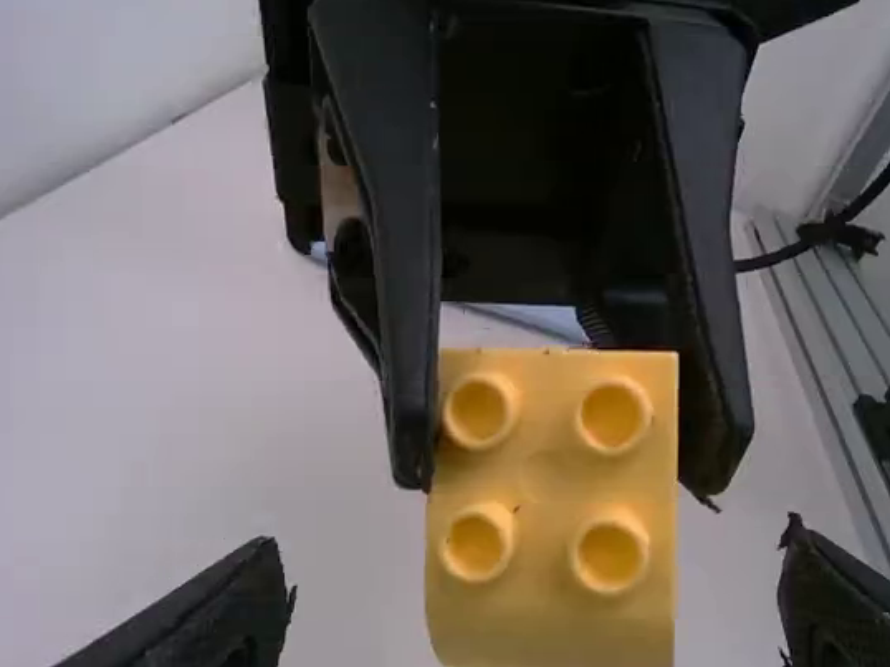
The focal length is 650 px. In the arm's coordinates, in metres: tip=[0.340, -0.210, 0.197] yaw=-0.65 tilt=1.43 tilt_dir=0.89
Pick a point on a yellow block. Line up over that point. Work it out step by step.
Yellow block: pixel (551, 502)
Going straight down, the gripper lands at: (533, 568)
Error right in the image ≈ -0.002 m
Error up in the image ≈ -0.005 m (measured parallel to the ground, though from here the point appears above the landing spot)
Image right, in the arm's axes = (cos(yaw), sin(yaw)) = (cos(-0.65), sin(-0.65)) = (0.796, -0.605)
Image up, in the arm's axes = (-sin(yaw), cos(yaw)) = (0.605, 0.796)
Move = error right * image right + error up * image up = -0.002 * (0.796, -0.605) + (-0.005) * (0.605, 0.796) = (-0.005, -0.003) m
New position = tip + move = (0.340, -0.210) + (-0.005, -0.003) = (0.335, -0.213) m
Length of the move = sqrt((-0.005)^2 + (-0.003)^2) = 0.006 m
Lined up before the move (within 0.02 m)? 0.006 < 0.02, so yes
